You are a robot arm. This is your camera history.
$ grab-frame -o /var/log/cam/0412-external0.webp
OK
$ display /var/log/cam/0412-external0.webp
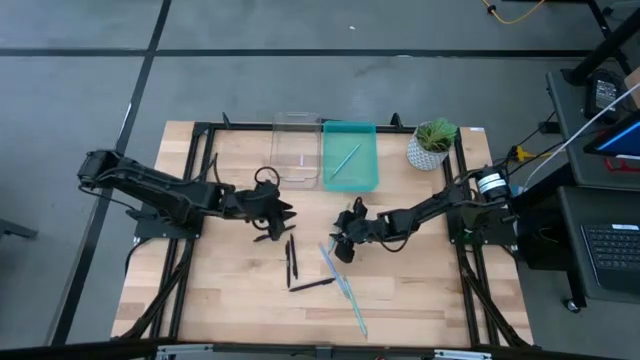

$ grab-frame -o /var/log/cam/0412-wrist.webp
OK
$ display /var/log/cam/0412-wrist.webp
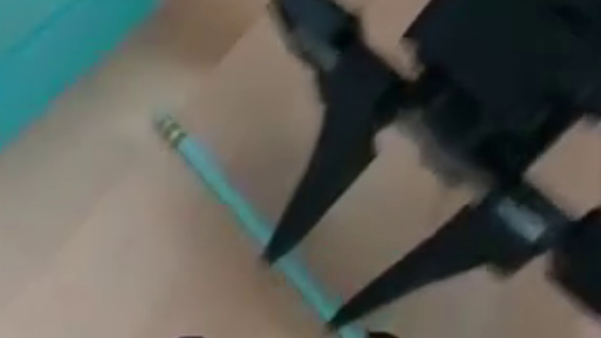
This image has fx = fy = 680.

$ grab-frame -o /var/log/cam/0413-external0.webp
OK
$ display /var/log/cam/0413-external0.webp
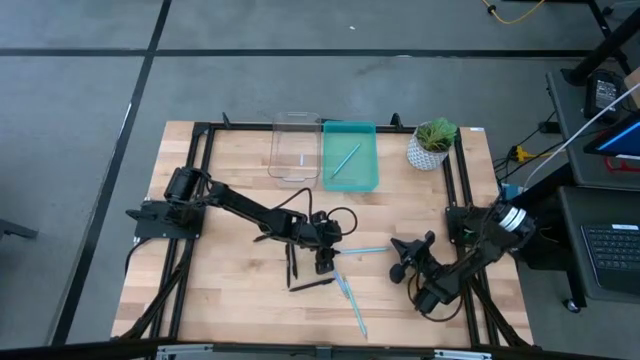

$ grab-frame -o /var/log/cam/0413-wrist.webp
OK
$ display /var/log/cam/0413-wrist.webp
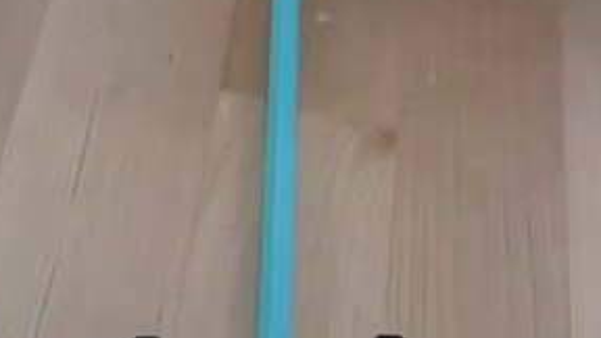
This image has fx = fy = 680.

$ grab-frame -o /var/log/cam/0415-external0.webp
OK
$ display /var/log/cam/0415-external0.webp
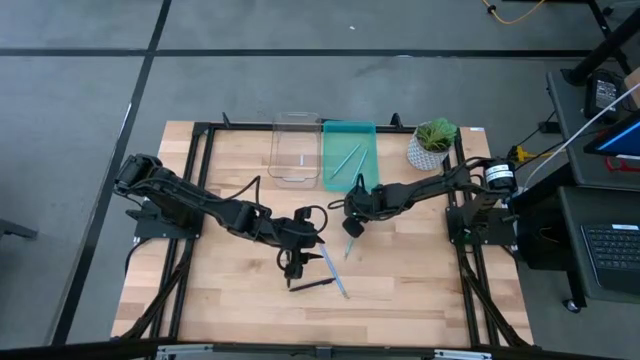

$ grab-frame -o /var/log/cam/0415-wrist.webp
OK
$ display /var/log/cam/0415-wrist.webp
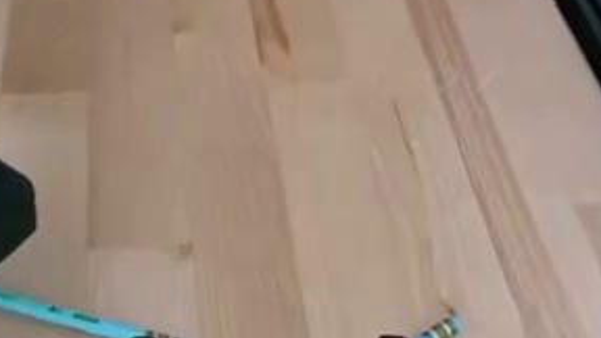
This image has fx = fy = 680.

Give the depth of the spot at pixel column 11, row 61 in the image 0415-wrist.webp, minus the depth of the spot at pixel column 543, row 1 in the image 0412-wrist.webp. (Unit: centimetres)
14.7 centimetres.
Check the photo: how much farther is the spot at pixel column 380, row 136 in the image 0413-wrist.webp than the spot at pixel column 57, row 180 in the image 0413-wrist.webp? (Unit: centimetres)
About 2.7 centimetres.
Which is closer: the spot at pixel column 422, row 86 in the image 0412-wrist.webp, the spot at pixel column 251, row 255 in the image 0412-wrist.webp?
The spot at pixel column 422, row 86 in the image 0412-wrist.webp.
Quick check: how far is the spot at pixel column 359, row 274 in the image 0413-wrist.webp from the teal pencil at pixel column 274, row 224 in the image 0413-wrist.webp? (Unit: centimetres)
About 2.3 centimetres.
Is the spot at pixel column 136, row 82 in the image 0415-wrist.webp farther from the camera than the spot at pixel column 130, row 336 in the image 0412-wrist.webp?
Yes.
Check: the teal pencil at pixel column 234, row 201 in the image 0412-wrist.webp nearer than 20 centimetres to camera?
No.
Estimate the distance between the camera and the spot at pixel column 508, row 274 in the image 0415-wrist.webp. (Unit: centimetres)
About 32.1 centimetres.
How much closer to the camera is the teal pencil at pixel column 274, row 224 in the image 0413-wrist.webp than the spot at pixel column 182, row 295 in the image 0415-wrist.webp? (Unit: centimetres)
12.9 centimetres.
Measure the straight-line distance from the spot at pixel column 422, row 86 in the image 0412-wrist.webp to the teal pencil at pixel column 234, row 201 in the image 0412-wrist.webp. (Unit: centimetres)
About 10.5 centimetres.
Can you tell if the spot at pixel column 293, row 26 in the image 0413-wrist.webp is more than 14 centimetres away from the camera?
Yes.
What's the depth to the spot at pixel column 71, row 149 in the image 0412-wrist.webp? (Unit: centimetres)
About 30.4 centimetres.
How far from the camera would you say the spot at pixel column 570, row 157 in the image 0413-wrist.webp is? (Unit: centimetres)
About 19.2 centimetres.
